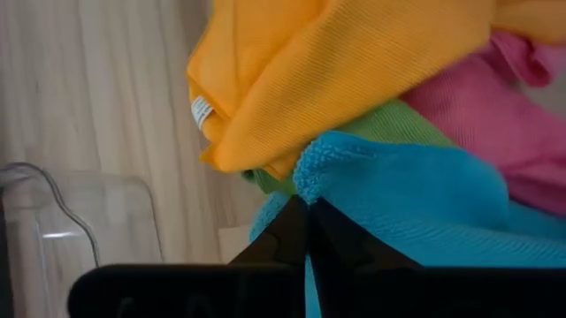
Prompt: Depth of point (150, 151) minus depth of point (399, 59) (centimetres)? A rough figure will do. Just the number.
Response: 11

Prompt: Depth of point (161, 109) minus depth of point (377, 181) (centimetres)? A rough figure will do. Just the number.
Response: 17

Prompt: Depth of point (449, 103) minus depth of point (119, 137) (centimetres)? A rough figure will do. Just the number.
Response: -8

